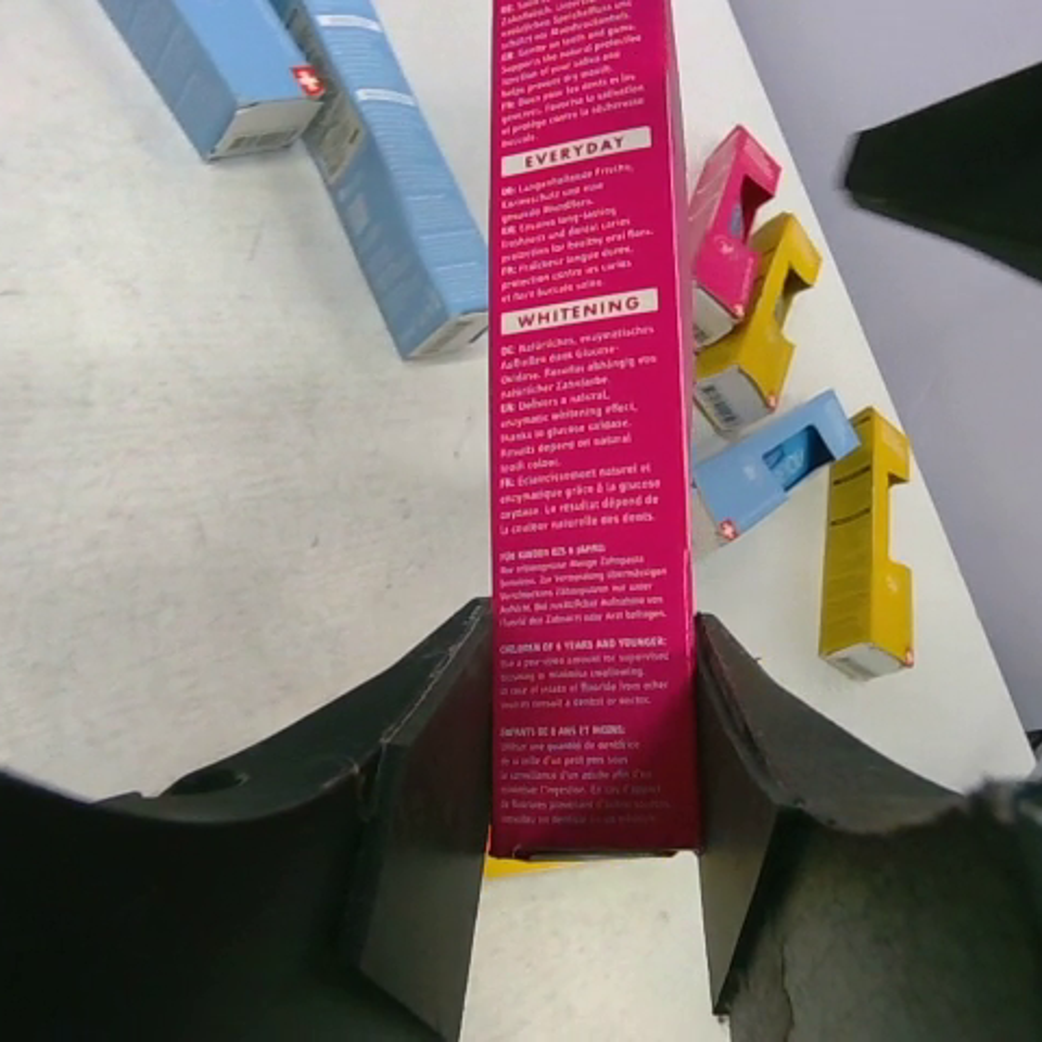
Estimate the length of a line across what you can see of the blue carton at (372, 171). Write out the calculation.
Real size ≈ 4.5 cm
Opposite edges: (330, 190), (437, 143)
Size in the image = √((437 - 330)² + (190 - 143)²) = 117 px
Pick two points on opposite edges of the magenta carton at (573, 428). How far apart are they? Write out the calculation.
Real size ≈ 3.3 cm
Opposite edges: (491, 428), (687, 428)
Size in the image = 687 - 491 = 196 px
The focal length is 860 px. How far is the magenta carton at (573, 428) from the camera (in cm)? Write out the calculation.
Depth = focal length × real size / size in the image = 860 × 3.3 / 196 = 14.5 cm
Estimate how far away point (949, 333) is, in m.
0.636
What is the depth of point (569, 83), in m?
0.153
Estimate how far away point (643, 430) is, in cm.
13.7
